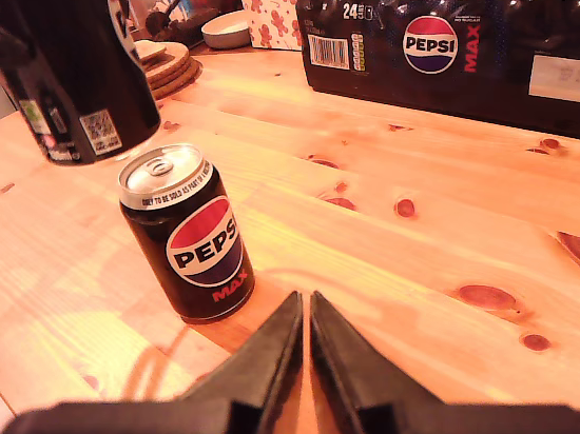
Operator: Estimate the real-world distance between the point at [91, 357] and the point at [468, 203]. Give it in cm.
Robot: I'd say 30.9 cm.
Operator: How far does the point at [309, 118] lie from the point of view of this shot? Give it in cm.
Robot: Looks like 56.3 cm.
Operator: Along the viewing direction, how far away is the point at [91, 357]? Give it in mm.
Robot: About 344 mm.
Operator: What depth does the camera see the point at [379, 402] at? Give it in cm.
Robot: 7.8 cm from the camera.
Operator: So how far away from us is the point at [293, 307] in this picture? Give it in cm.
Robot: Looks like 11.8 cm.
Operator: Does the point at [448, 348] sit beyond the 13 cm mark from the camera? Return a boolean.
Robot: true
